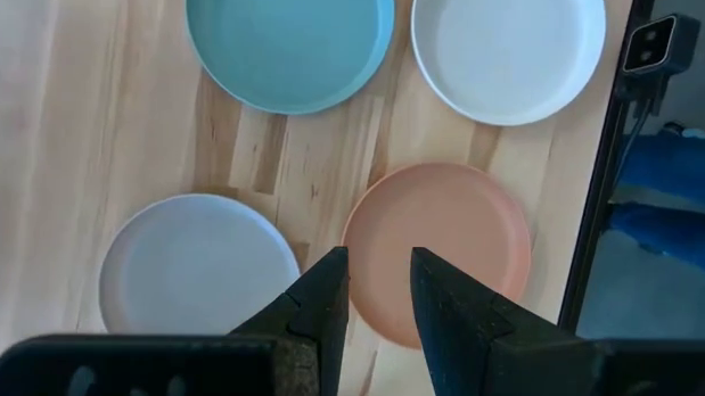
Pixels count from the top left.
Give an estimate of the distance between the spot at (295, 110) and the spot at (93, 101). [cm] Around 18.9cm, point to point.
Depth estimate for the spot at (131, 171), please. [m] It's about 0.347m away.
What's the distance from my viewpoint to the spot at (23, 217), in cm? Approximately 34.2cm.
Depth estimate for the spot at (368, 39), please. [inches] 13.9in or so.
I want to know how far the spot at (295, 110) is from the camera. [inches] 13.5in from the camera.
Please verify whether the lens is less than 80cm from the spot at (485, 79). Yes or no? yes
